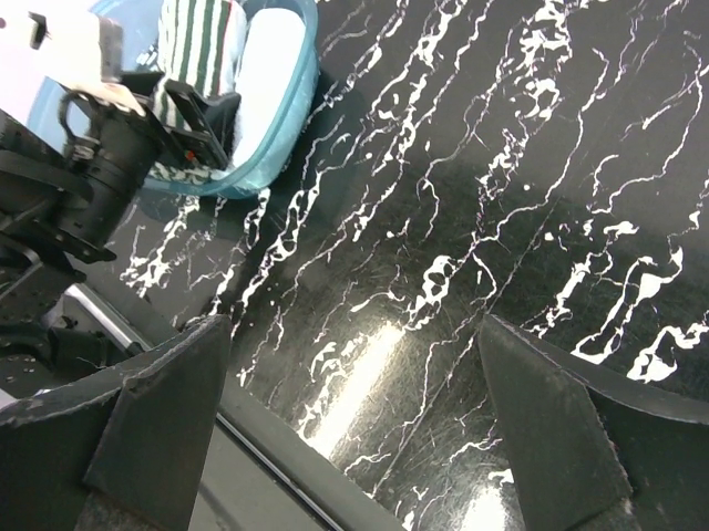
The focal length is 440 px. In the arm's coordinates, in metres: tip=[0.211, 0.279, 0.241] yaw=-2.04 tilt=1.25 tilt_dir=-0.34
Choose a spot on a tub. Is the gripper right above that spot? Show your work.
Tub: pixel (266, 166)
Spot straight below the gripper: (456, 385)
Offset right in the picture ≈ -0.153 m
Offset up in the picture ≈ 0.204 m
Picture right, in the arm's axes = (cos(yaw), sin(yaw)) = (cos(-2.04), sin(-2.04)) = (-0.452, -0.892)
Picture up, in the arm's axes = (-sin(yaw), cos(yaw)) = (0.892, -0.452)
Move = offset right · picture right + offset up · picture up = -0.153 · (-0.452, -0.892) + 0.204 · (0.892, -0.452) = (0.251, 0.044) m
New position = tip + move = (0.211, 0.279) + (0.251, 0.044) = (0.462, 0.323) m
Distance to move = √(0.251² + 0.044²) = 0.255 m
Lined up (within 0.02 m)? 0.255 ≥ 0.02, so no
